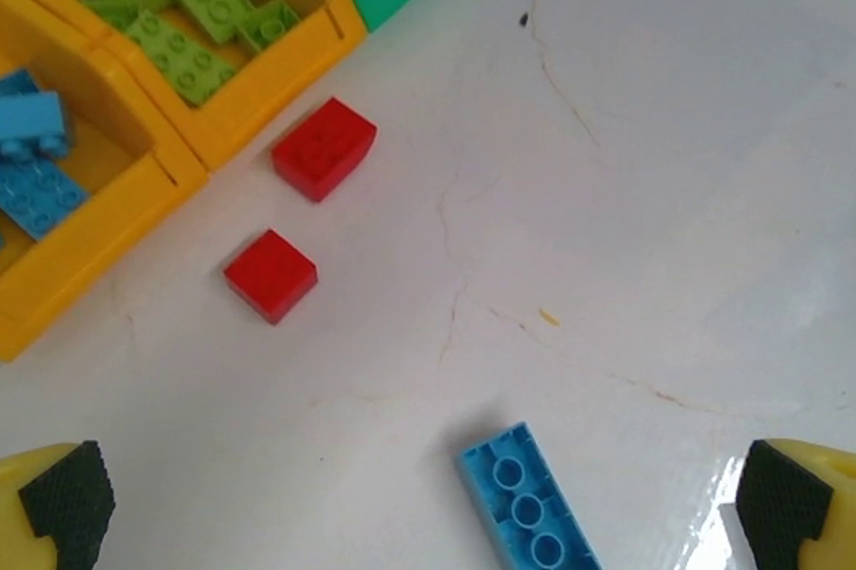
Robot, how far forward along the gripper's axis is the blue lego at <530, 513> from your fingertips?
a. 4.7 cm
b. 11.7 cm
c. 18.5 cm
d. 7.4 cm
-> b. 11.7 cm
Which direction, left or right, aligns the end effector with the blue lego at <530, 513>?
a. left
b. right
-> b. right
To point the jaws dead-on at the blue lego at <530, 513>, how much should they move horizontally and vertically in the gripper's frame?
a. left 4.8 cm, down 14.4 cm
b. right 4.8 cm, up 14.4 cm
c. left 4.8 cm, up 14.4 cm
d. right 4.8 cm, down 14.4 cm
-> d. right 4.8 cm, down 14.4 cm
